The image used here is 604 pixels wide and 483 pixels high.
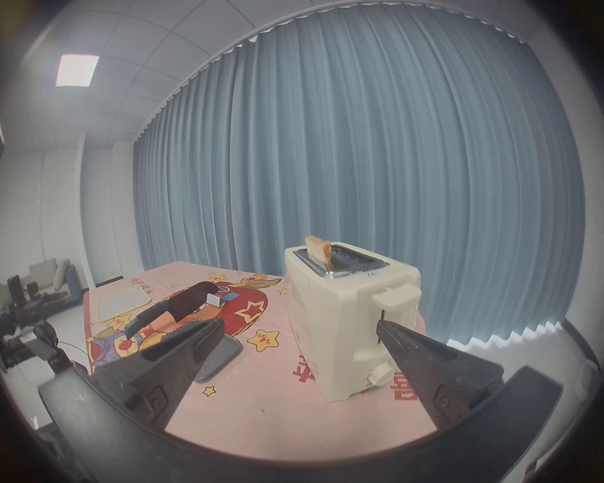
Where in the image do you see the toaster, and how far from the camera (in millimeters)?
[353, 315], 134 millimeters

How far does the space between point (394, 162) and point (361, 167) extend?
19.3 centimetres

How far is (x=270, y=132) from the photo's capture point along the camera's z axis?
3.320 ft

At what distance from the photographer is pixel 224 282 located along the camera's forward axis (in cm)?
55.2

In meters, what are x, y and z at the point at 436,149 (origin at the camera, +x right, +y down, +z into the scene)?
(0.751, -0.510, 0.673)

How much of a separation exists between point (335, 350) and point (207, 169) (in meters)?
1.647

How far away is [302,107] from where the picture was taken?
875mm

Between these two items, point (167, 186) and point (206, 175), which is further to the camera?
point (167, 186)

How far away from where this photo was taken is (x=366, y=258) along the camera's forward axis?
226 millimetres

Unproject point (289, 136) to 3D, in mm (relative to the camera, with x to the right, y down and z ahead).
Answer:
(-81, -694, 966)

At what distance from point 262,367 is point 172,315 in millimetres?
257

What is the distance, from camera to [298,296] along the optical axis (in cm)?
21.5

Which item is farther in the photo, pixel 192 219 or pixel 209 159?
pixel 192 219

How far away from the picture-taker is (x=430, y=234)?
78.1 cm

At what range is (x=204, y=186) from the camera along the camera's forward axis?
135.0 cm

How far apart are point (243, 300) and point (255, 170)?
971mm

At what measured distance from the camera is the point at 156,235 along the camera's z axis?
6.638 feet

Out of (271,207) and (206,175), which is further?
(206,175)
